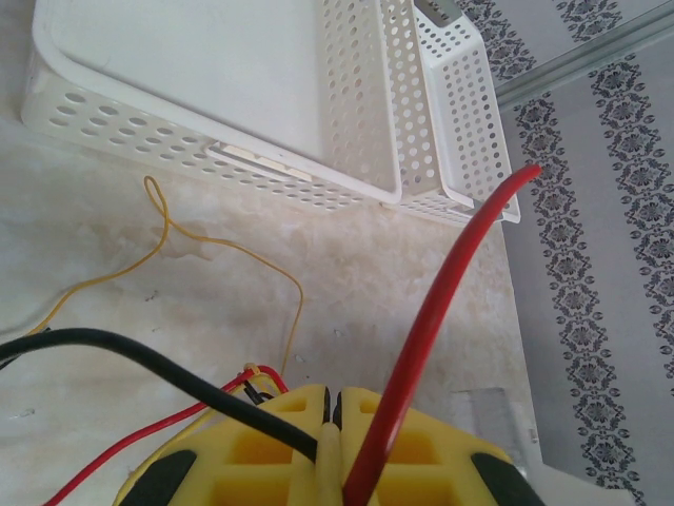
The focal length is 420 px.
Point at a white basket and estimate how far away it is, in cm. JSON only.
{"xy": [263, 95], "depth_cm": 36.3}
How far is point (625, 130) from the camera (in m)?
0.679
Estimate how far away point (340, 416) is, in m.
0.076
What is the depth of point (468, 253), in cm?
6.4
